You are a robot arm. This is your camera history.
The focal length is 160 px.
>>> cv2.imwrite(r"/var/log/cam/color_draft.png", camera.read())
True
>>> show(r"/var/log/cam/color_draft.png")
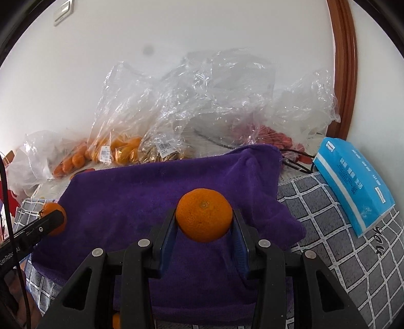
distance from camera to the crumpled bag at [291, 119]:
29.5 cm
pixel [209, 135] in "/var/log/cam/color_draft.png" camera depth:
27.1 cm
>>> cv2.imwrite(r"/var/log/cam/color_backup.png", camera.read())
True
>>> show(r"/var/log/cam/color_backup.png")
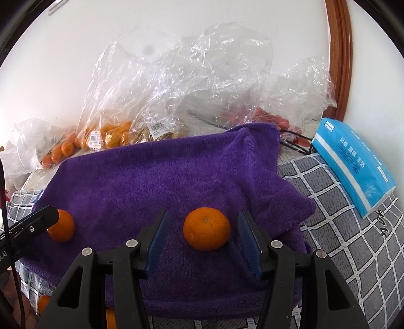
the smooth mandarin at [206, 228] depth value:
12.1 cm
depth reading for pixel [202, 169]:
21.6 cm
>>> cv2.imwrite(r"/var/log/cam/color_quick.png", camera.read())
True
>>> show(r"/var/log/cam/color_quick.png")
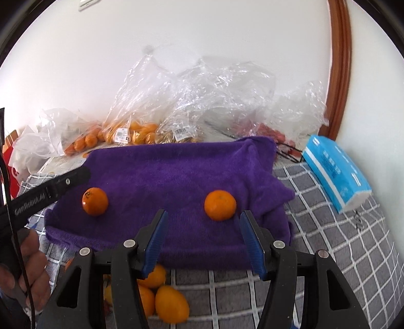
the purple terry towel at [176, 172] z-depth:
27.6 cm
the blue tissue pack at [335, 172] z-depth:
19.8 cm
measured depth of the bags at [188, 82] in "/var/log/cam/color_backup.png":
22.2 cm
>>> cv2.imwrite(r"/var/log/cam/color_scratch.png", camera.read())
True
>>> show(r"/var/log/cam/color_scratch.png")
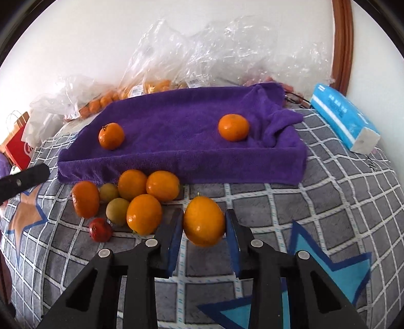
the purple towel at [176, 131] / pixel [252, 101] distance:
15.3 cm
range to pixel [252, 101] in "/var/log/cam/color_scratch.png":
27.0 cm
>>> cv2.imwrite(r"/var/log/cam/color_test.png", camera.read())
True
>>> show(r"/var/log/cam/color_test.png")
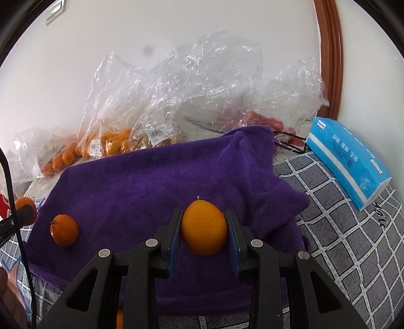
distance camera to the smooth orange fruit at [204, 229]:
9.4 cm
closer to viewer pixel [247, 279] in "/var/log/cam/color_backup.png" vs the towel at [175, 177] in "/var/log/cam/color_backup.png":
pixel [247, 279] in "/var/log/cam/color_backup.png"
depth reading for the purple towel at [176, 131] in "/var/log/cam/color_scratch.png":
23.8 cm
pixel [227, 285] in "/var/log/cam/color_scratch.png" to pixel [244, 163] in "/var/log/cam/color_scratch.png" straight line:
10.9 cm
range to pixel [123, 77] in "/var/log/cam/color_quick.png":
36.8 cm
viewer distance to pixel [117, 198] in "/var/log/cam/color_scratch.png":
13.9 cm
